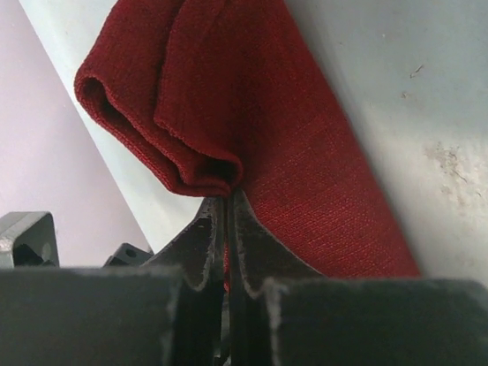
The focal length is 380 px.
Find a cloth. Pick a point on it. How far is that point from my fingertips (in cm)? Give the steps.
Where the fingertips would meet: at (226, 197), depth ~ 14.9 cm
Cloth: at (200, 82), depth ~ 12.7 cm
Forward = object depth - fingertip depth = 12.7 - 14.9 = -2.2 cm
Right of the fingertips ~ -0.8 cm
Down from the fingertips ~ -4.1 cm
Distance = sqrt(forward**2 + right**2 + down**2) = sqrt((-2.2)**2 + (-0.8)**2 + (-4.1)**2) = 4.7 cm
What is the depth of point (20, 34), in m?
0.549
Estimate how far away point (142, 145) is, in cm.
12.5
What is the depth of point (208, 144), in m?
0.129
